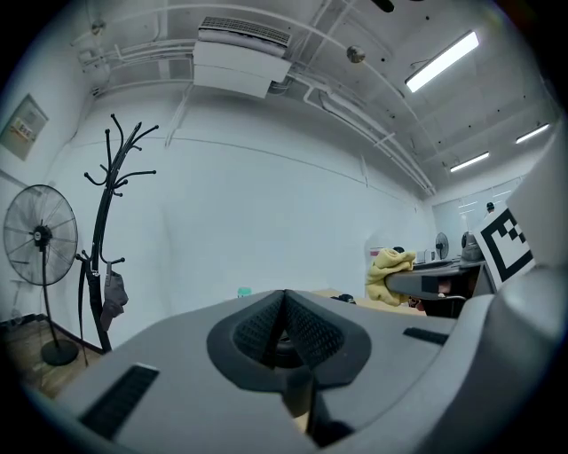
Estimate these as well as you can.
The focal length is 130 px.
<question>which of point x=220, y=163 and point x=259, y=108 does the camera see from farther away</question>
<answer>Point x=259, y=108</answer>
<question>quick q: point x=379, y=176 under 200 centimetres from the cam?</question>
<answer>Nope</answer>
<question>Camera distance of point x=262, y=271? No need to be exact. Spell it out.</question>
<answer>One hundred fifteen centimetres</answer>
<question>Please tell me the depth of point x=312, y=183 as seen from the camera. No need to be exact. Spell it out.</question>
<answer>One hundred fifty-nine centimetres</answer>
